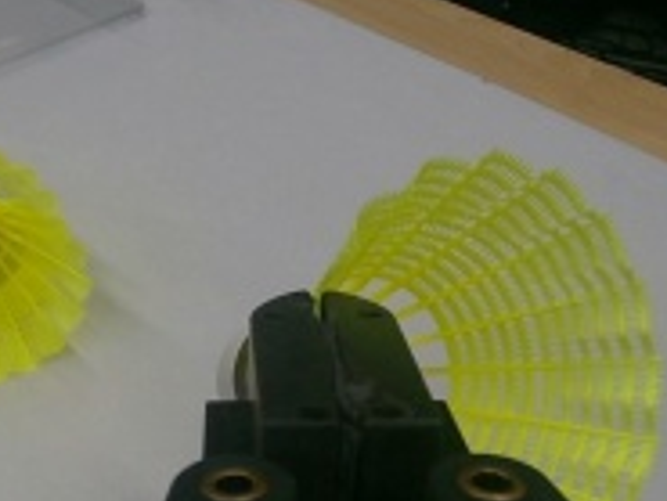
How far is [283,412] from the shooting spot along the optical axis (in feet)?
0.276

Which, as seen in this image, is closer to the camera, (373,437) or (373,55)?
(373,437)

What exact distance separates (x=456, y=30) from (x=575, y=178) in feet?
0.574

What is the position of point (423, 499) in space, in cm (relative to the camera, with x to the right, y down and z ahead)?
(0.9, 2.4, 7.5)

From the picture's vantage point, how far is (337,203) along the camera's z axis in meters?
0.325

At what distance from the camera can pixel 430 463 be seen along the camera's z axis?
83mm

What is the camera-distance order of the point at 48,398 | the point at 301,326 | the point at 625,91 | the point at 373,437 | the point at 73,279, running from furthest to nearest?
the point at 625,91 → the point at 73,279 → the point at 48,398 → the point at 301,326 → the point at 373,437

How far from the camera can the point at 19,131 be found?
355 mm

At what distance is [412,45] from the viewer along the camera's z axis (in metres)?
0.467

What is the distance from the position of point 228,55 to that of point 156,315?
0.193m

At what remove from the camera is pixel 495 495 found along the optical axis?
0.073 meters

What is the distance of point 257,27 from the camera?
44.2 centimetres

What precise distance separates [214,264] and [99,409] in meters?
0.076

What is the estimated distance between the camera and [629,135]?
15.62 inches

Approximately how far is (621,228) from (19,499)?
0.797 ft

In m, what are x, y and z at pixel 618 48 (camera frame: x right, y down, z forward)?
(0.637, -0.453, 1.884)

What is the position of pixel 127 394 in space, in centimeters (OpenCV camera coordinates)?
(-6.6, 4.6, 24.3)

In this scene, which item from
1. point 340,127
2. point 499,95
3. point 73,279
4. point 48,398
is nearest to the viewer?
point 48,398

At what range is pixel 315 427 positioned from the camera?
8.2 centimetres

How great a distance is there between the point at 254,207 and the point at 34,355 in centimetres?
11.0

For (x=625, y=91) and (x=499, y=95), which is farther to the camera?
(x=625, y=91)

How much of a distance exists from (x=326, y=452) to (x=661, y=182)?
0.993 ft

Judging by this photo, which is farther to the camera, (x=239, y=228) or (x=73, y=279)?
(x=239, y=228)
